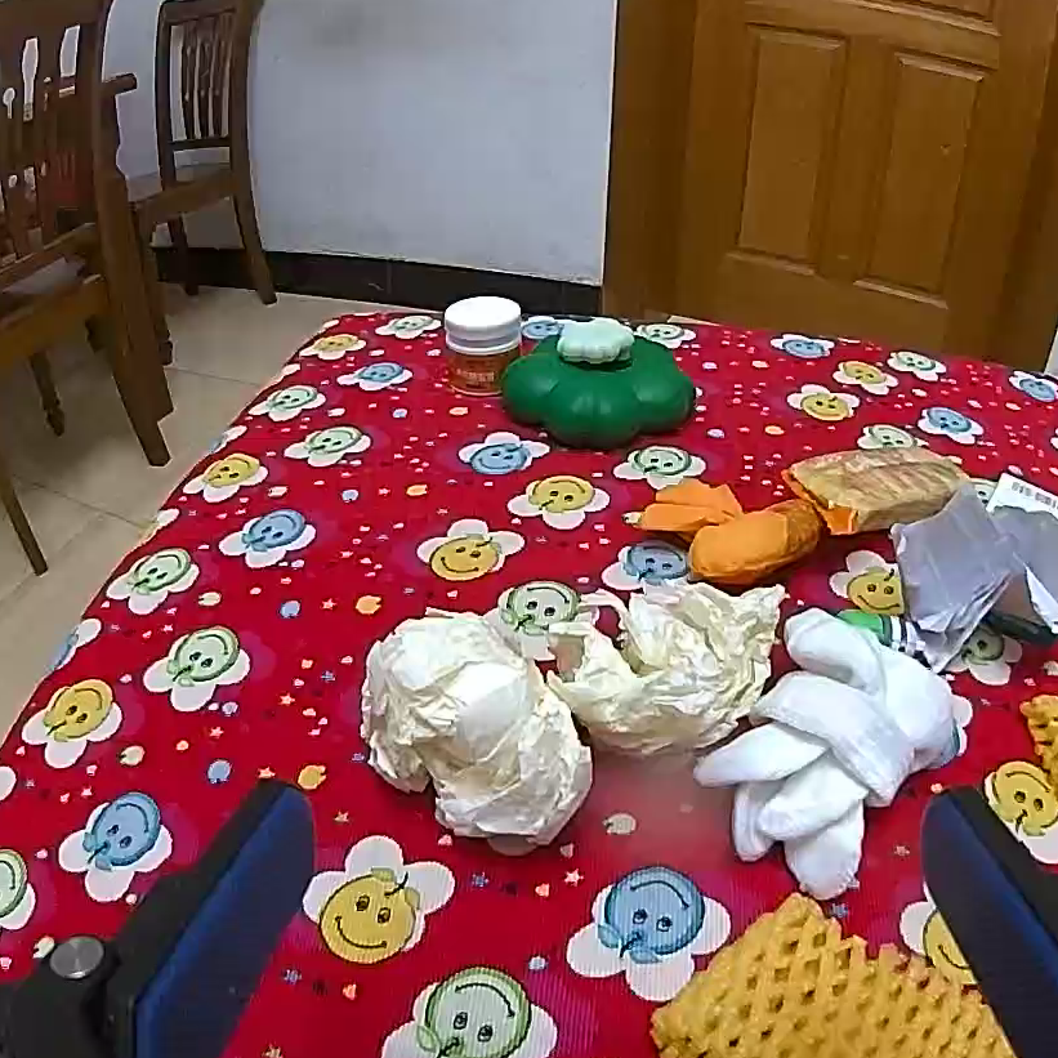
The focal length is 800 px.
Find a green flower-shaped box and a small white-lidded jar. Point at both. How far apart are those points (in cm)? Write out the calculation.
Green flower-shaped box: at (592, 405), depth: about 36.3 cm
Small white-lidded jar: at (485, 330), depth: about 38.5 cm
Offset across the image: about 7.1 cm
Depth offset = 38.5 - 36.3 = 2.2 cm
Total distance = sqrt(offset across the image^2 + depth offset^2) = sqrt(7.1^2 + 2.2^2) = 7.4 cm
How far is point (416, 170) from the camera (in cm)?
165.9
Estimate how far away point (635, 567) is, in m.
0.30
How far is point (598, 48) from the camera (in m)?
1.36
